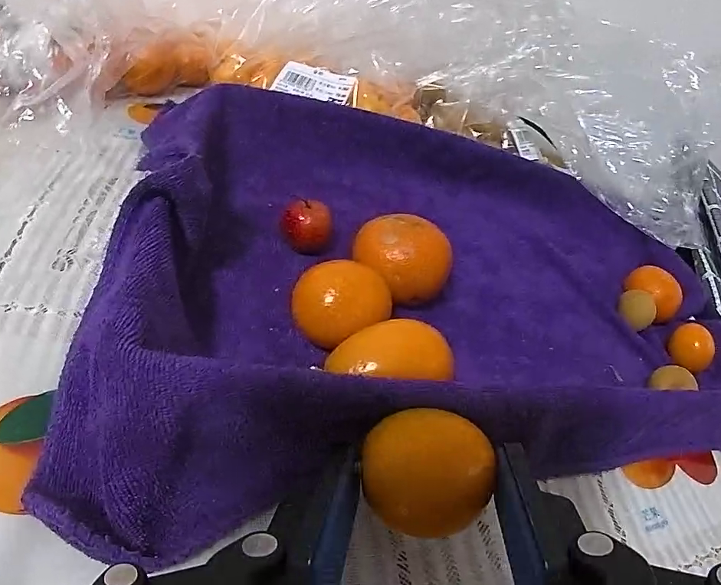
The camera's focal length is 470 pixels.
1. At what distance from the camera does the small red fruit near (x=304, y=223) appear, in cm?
19.9 centimetres
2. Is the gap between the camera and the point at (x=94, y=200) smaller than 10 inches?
Yes
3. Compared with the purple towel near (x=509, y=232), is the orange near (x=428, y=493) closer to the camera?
Yes
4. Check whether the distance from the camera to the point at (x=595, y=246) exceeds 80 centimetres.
No
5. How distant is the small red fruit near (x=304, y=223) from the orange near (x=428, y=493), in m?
0.130 metres
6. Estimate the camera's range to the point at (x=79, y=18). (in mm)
214 millimetres
